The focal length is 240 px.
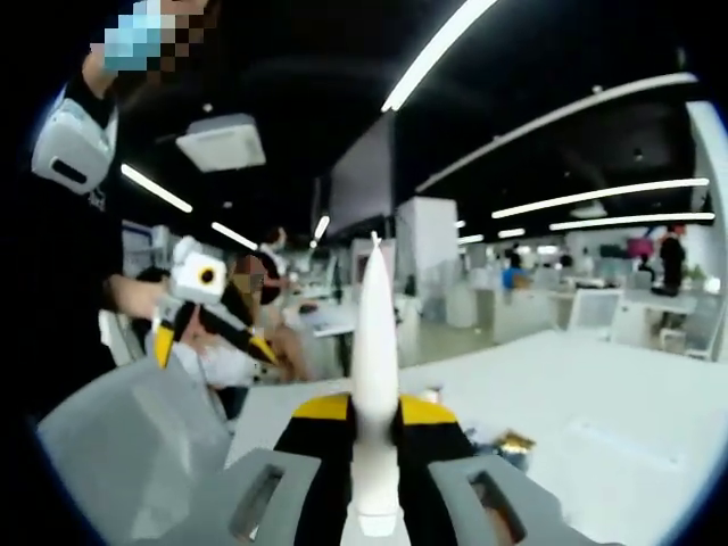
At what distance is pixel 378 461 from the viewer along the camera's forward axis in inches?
3.67

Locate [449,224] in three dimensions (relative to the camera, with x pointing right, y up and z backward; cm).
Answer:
(146.4, 123.2, -469.5)

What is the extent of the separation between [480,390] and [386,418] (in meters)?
0.508

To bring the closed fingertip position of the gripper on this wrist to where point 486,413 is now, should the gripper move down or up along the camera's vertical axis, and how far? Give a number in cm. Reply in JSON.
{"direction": "down", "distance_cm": 20.1}

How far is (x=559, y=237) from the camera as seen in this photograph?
3932 millimetres

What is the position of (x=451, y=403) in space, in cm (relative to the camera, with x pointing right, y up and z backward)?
(15.6, -25.5, -45.9)

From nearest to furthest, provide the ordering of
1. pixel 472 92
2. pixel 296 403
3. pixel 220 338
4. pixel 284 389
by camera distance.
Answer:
pixel 220 338, pixel 296 403, pixel 284 389, pixel 472 92

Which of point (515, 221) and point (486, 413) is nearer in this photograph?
point (486, 413)

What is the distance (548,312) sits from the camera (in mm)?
2084

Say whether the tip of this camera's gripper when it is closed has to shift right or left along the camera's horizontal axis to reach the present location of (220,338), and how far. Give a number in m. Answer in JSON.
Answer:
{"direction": "left", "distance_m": 0.232}

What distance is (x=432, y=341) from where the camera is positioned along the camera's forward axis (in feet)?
10.363

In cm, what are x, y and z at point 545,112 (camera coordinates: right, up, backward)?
(191.6, 198.4, -172.1)

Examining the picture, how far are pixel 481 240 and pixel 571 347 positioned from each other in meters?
5.159

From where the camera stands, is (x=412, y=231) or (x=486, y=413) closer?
(x=486, y=413)

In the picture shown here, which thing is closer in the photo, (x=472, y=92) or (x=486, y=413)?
(x=486, y=413)

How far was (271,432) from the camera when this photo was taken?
0.353m

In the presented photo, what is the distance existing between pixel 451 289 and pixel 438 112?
2652 millimetres

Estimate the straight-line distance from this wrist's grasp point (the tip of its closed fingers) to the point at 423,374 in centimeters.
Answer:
54.3

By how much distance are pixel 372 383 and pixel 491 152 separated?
13.128ft

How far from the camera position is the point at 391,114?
1.941 feet

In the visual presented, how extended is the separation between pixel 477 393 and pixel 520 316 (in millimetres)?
2387

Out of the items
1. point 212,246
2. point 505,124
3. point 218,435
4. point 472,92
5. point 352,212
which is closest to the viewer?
point 218,435

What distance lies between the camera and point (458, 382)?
0.554 metres

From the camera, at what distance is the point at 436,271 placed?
4338mm

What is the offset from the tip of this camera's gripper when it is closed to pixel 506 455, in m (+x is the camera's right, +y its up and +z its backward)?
(0.185, -0.205, -0.133)

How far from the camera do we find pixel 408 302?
6.854 ft

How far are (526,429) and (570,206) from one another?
17.363ft
